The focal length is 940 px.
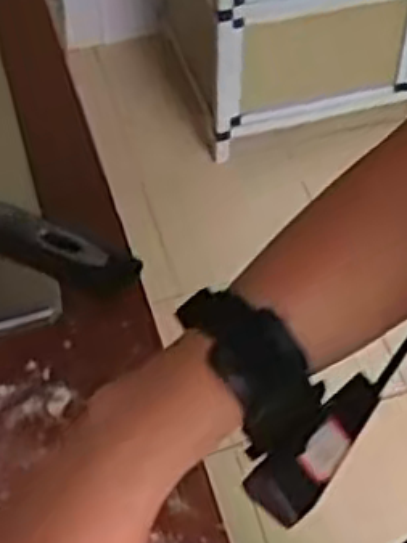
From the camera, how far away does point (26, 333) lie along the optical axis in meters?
0.682

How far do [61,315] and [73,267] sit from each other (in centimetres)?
18.2

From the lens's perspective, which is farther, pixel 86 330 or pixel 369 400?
pixel 86 330

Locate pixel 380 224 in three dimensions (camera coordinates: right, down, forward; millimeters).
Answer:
(76, -20, 399)

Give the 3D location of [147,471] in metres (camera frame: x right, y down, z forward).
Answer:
(-0.022, 0.081, 0.401)

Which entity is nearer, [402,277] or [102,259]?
[402,277]

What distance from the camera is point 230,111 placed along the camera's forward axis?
5.705 feet

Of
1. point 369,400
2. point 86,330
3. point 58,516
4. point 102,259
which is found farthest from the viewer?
point 86,330

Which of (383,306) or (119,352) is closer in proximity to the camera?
(383,306)

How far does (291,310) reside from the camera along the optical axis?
1.331 feet

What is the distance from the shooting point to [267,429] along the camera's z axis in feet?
1.385

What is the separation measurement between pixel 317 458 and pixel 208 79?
182.9 centimetres

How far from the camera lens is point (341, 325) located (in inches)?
16.51

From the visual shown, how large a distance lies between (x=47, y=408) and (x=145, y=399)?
26.1 cm

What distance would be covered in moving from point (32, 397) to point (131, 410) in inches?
10.40

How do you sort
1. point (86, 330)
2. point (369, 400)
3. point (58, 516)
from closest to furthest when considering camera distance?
point (58, 516), point (369, 400), point (86, 330)

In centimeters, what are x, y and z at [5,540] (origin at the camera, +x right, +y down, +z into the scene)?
(-7.8, 10.6, 40.1)

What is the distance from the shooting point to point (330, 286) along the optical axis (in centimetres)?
40.6

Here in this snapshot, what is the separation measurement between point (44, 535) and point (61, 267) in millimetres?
158

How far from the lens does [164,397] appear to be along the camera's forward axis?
1.337 ft

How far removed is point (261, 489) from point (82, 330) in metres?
0.291

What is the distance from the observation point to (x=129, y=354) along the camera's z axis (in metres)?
0.709

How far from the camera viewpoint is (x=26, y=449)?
2.104ft
